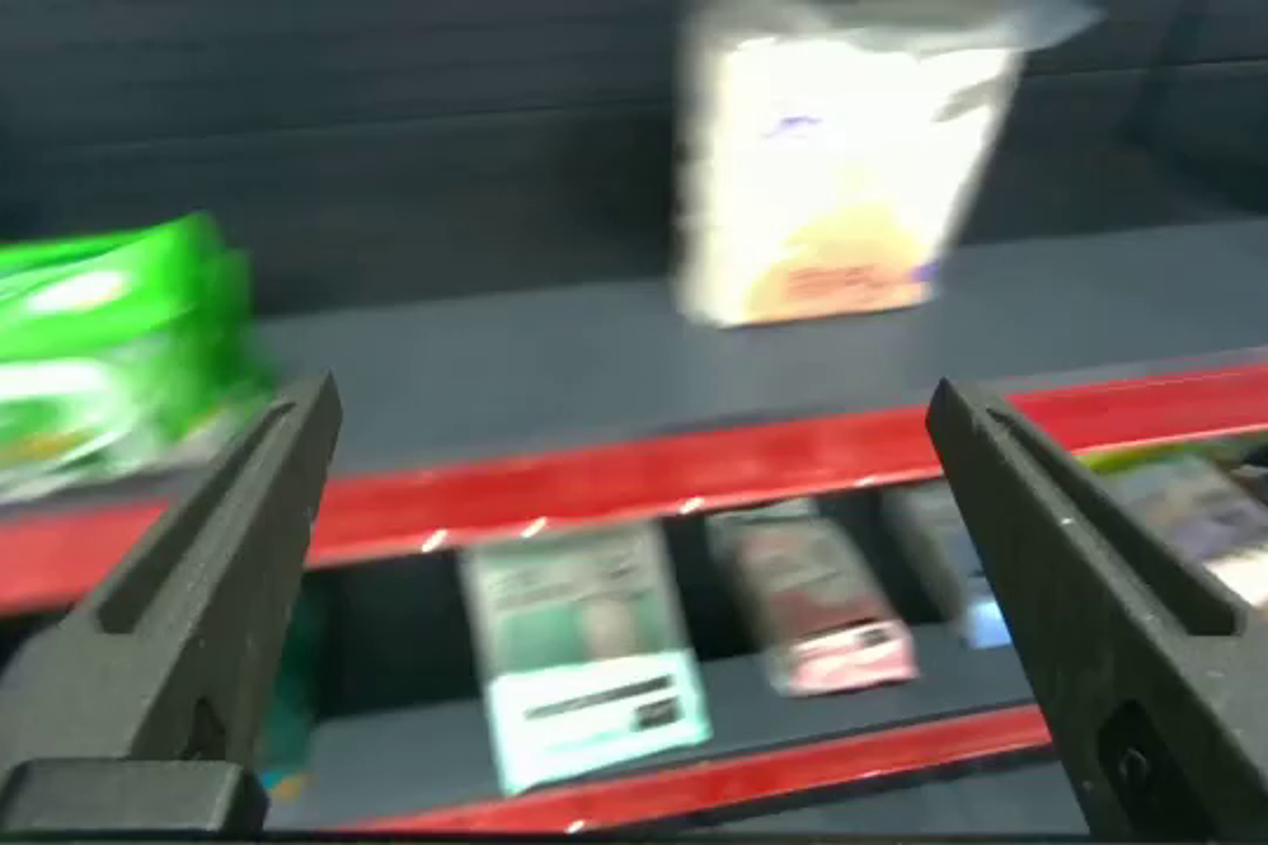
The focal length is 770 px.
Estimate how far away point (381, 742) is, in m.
0.73
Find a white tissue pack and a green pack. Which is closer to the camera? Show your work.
White tissue pack: pixel (841, 153), depth ≈ 37.8 cm
Green pack: pixel (34, 353), depth ≈ 29.9 cm
Compare the depths: 29.9 < 37.8
Closer: green pack
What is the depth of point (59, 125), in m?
0.54
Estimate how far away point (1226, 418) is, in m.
0.42
